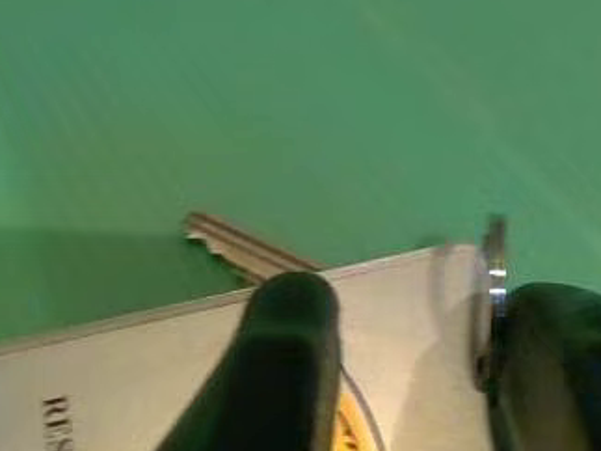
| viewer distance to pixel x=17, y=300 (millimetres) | 112 |
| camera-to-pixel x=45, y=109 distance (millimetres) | 127 |
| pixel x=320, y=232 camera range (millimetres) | 119 |
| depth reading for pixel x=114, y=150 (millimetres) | 124 |
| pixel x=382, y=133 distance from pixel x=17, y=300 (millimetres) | 63 |
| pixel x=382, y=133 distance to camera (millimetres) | 130 |
